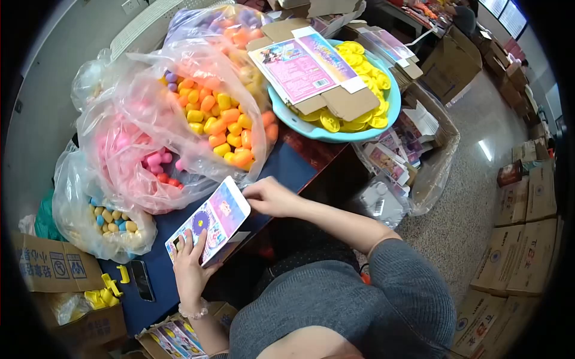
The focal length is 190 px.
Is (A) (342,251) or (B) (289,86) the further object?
(A) (342,251)

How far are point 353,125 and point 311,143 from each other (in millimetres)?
148

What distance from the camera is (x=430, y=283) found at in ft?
0.460

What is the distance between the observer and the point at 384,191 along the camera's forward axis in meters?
0.583

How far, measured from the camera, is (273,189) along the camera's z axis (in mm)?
342

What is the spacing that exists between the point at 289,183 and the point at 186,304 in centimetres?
38.2

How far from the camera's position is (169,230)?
45.3 centimetres

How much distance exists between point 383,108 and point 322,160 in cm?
21.0

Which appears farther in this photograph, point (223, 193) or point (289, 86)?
point (223, 193)

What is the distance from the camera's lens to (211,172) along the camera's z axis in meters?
0.412

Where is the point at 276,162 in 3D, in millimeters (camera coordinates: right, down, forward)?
(-26, -27, 493)

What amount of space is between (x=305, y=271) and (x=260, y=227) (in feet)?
0.608

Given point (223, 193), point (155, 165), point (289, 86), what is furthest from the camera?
point (155, 165)

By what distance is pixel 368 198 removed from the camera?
58.1cm

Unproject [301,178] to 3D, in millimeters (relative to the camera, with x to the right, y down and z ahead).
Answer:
(38, 15, 474)

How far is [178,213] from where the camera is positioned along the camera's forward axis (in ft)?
1.539

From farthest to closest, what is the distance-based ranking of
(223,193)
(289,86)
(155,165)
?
(155,165) → (223,193) → (289,86)

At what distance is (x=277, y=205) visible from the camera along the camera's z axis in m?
0.329

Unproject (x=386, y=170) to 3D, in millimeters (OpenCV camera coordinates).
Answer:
(438, -12, 726)

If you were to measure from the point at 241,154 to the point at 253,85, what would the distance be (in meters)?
0.169

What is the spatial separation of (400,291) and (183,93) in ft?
2.106

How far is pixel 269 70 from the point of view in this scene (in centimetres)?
35.4
